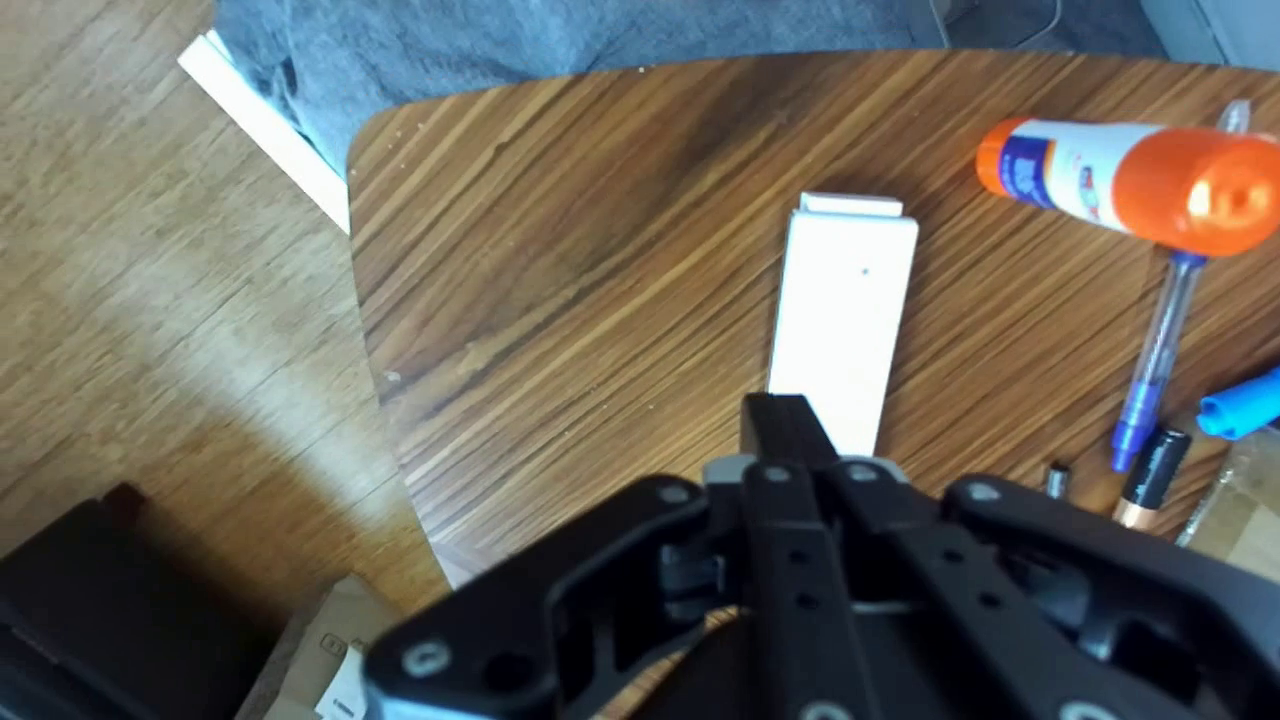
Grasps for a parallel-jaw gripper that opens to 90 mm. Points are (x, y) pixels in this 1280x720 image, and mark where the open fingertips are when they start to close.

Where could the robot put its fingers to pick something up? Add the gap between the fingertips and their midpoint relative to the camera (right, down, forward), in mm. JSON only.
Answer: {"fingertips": [[741, 312], [913, 322]], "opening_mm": 65, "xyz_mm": [68, -18, 274]}

